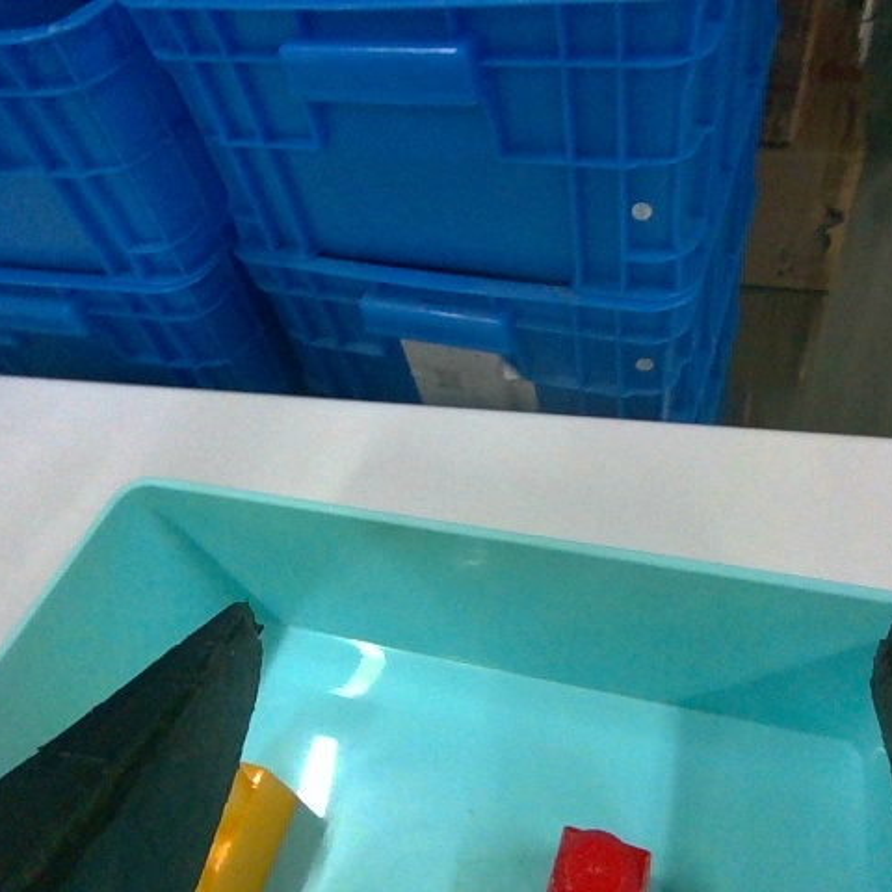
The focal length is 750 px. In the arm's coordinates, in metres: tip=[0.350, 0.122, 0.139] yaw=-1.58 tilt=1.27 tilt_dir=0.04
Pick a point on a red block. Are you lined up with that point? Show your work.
Red block: pixel (595, 863)
Spot straight below the gripper: below the image
Error right in the image ≈ -0.004 m
Error up in the image ≈ 0.013 m
Image right, in the arm's axes = (cos(yaw), sin(yaw)) = (cos(-1.58), sin(-1.58)) = (-0.009, -1.000)
Image up, in the arm's axes = (-sin(yaw), cos(yaw)) = (1.000, -0.009)
Move = error right × image right + error up × image up = -0.004 × (-0.009, -1.000) + 0.013 × (1.000, -0.009) = (0.013, 0.004) m
Goal = tip + move = (0.350, 0.122) + (0.013, 0.004) = (0.363, 0.126) m
Length of the move = √(0.013² + 0.004²) = 0.014 m
Lined up (within 0.02 m)? 0.014 < 0.02, so yes
